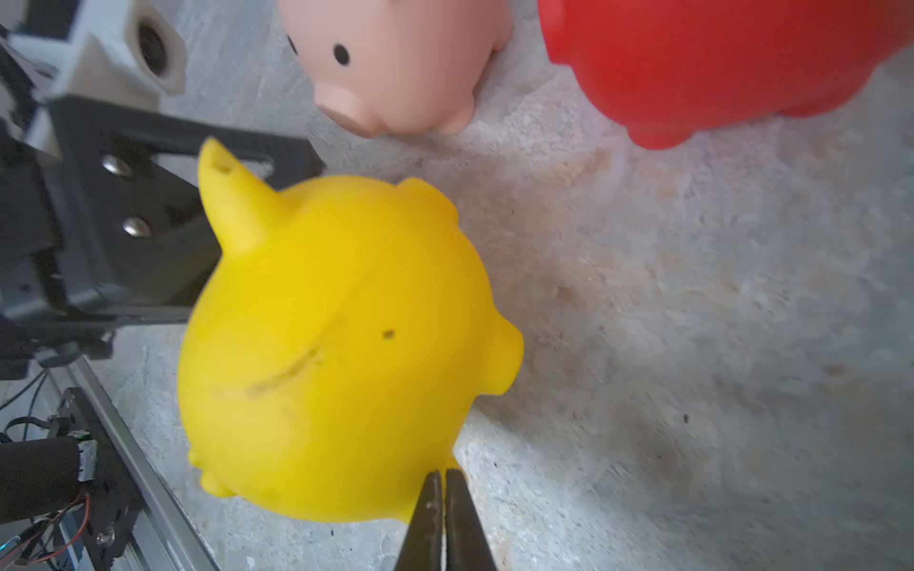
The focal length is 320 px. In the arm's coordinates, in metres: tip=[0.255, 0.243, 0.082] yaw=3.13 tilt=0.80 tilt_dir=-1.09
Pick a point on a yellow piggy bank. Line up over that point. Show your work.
Yellow piggy bank: at (350, 338)
Going straight down, the gripper lands at: (509, 444)
Gap right in the image ~ -0.011 m
Gap up in the image ~ 0.038 m
Image right, in the arm's axes = (cos(yaw), sin(yaw)) = (cos(3.13), sin(3.13)) = (-1.000, 0.012)
Image up, in the arm's axes = (-sin(yaw), cos(yaw)) = (-0.012, -1.000)
Move = gap right * image right + gap up * image up = -0.011 * (-1.000, 0.012) + 0.038 * (-0.012, -1.000) = (0.011, -0.038) m
New position = tip + move = (0.255, 0.243) + (0.011, -0.038) = (0.266, 0.205) m
Distance to move = sqrt(0.011**2 + (-0.038)**2) = 0.040 m
Already lined up (within 0.02 m)? 0.040 >= 0.02, so no
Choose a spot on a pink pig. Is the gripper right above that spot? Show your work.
Pink pig: at (392, 58)
Going straight down, the gripper lands at: (509, 444)
Gap right in the image ~ -0.026 m
Gap up in the image ~ 0.157 m
Image right, in the arm's axes = (cos(yaw), sin(yaw)) = (cos(3.13), sin(3.13)) = (-1.000, 0.012)
Image up, in the arm's axes = (-sin(yaw), cos(yaw)) = (-0.012, -1.000)
Move = gap right * image right + gap up * image up = -0.026 * (-1.000, 0.012) + 0.157 * (-0.012, -1.000) = (0.024, -0.157) m
New position = tip + move = (0.255, 0.243) + (0.024, -0.157) = (0.279, 0.086) m
Distance to move = sqrt(0.024**2 + (-0.157)**2) = 0.159 m
Lined up (within 0.02 m)? 0.159 >= 0.02, so no
